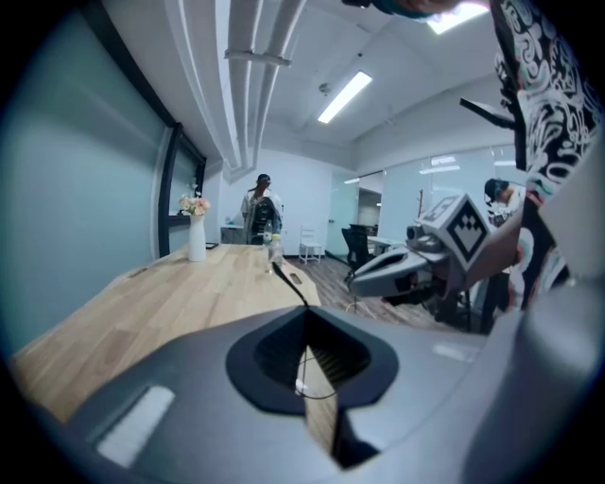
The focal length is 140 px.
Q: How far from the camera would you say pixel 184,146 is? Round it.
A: 4 ft
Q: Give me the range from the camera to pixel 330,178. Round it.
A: 12 ft
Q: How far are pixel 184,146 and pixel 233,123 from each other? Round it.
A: 2 ft
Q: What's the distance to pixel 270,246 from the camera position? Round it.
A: 2 ft
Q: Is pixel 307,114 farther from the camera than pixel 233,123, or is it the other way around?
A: pixel 307,114
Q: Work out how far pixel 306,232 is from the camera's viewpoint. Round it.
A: 11 ft
